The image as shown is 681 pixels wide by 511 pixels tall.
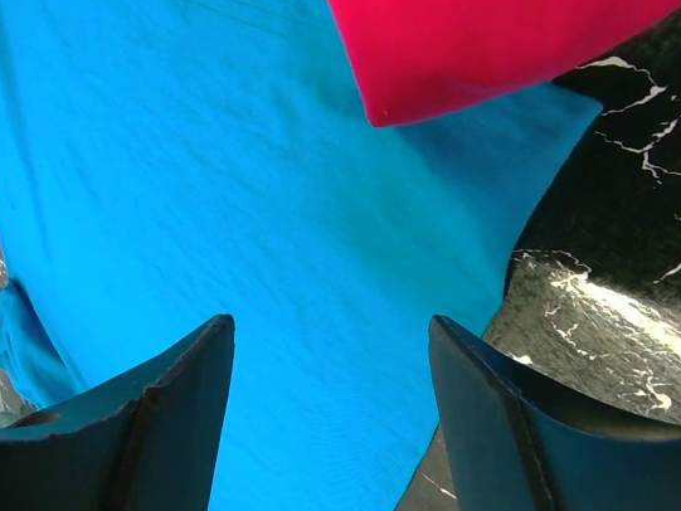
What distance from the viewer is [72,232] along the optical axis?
37.8 cm

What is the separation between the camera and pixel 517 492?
0.259ft

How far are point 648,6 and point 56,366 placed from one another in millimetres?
563

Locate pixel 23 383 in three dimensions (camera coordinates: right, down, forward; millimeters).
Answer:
(-336, 136, 512)

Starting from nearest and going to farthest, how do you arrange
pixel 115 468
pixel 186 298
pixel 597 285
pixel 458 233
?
1. pixel 115 468
2. pixel 597 285
3. pixel 458 233
4. pixel 186 298

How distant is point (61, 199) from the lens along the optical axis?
1.214ft

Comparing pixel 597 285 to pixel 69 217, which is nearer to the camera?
pixel 597 285

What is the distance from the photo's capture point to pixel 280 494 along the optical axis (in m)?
0.325

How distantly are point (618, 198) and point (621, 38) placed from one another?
2.08 inches

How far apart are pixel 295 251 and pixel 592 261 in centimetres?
12.6

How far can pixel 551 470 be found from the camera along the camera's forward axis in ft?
0.219

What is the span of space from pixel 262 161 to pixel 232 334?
98mm

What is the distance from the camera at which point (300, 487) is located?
1.001 ft

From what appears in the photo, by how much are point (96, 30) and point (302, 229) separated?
16.4cm

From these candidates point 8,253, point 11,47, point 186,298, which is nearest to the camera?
point 186,298

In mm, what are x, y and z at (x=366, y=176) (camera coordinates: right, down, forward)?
(10, -30, 191)

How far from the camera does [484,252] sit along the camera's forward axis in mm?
172

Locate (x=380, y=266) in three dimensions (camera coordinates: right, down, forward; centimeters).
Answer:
(1.6, 0.4, 20.2)

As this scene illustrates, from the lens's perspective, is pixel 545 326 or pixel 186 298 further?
pixel 186 298

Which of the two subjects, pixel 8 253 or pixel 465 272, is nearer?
pixel 465 272

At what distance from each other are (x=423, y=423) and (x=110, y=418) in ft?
0.563

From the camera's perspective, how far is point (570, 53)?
0.102 m

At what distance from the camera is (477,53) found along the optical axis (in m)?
0.104
